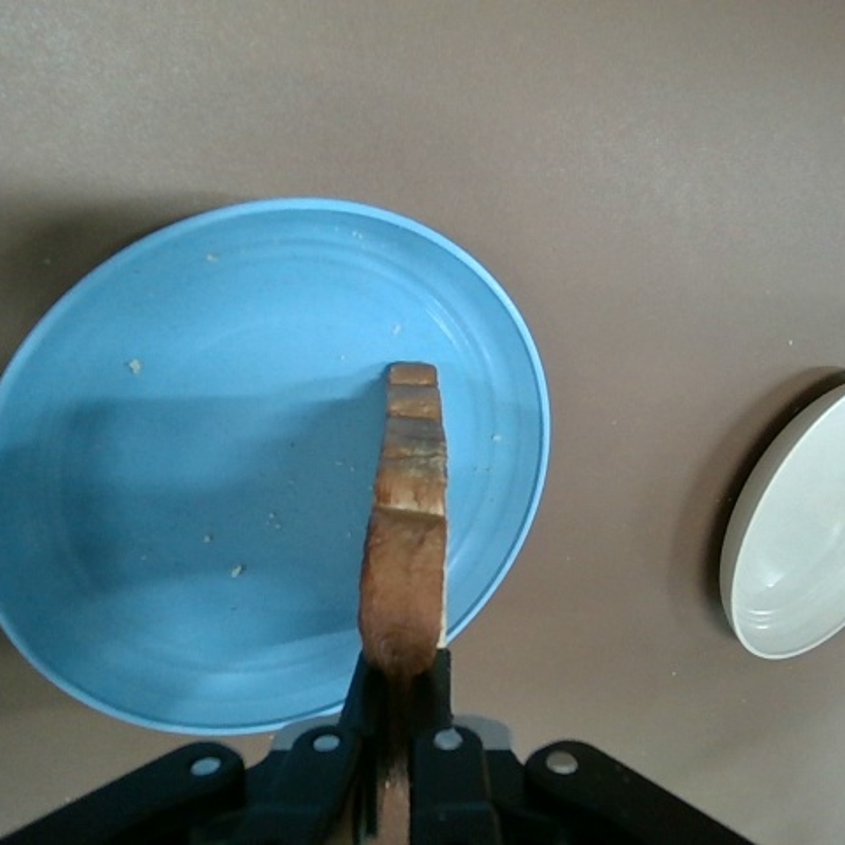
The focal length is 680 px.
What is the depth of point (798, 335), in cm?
38.6
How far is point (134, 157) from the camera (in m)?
0.202
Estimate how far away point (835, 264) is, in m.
0.379
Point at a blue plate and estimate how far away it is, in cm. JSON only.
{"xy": [176, 462], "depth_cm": 22.7}
